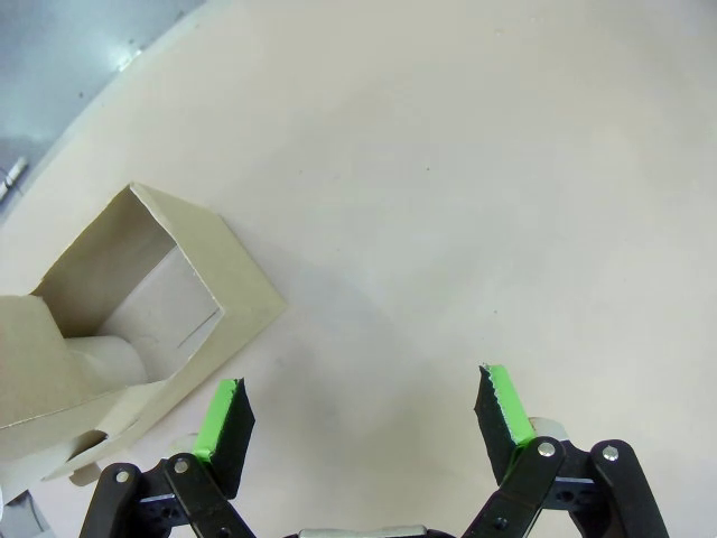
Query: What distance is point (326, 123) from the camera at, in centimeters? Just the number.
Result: 25.6
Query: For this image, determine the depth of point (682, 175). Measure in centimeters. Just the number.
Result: 21.9
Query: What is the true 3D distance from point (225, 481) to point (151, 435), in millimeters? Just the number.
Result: 203
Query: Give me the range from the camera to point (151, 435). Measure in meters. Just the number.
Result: 0.256
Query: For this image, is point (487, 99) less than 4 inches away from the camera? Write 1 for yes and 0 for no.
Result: 0
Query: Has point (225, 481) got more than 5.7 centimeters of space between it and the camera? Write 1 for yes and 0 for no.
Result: 1
